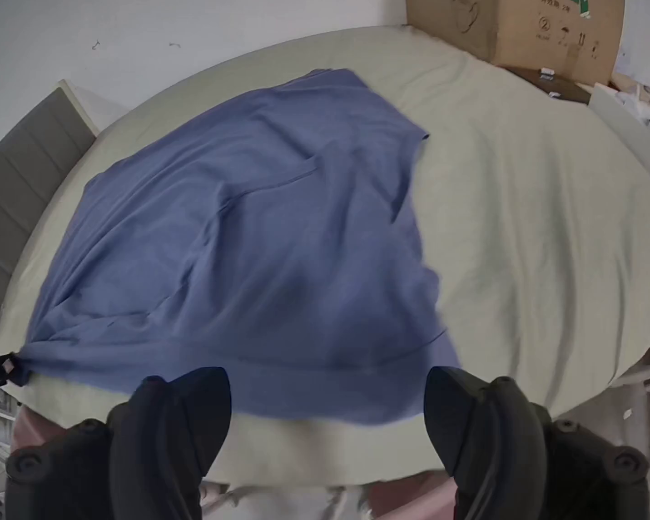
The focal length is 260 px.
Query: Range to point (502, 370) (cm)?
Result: Approx. 14.0 cm
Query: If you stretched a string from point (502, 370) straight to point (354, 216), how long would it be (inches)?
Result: Approx. 6.8 in
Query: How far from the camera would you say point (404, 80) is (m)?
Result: Approx. 0.368 m
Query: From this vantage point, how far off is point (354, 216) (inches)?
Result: Approx. 8.9 in
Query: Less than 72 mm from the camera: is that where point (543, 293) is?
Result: No
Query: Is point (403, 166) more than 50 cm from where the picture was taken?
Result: No
